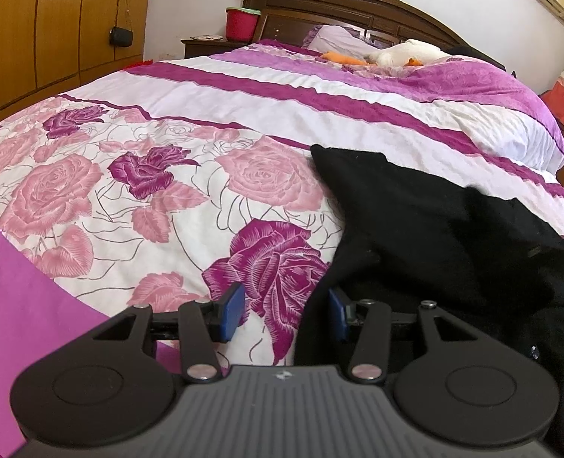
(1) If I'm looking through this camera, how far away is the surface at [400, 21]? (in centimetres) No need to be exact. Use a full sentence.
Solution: The surface at [400, 21] appears at a camera distance of 149 cm.
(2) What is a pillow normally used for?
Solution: It is normally used to support the head while resting or sleeping.
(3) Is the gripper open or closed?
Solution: The gripper is open, with a gap between its two fingers.
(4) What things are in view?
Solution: A bed with floral and striped bedding, a black garment, a wooden headboard, a pillow, wooden furniture, a red container and a black gripper with blue finger pads are in view.
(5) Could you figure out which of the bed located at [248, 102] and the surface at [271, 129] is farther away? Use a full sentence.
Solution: Of the two, the bed located at [248, 102] and the surface at [271, 129], the farther is the bed located at [248, 102].
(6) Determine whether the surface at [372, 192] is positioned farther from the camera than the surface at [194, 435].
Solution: Yep.
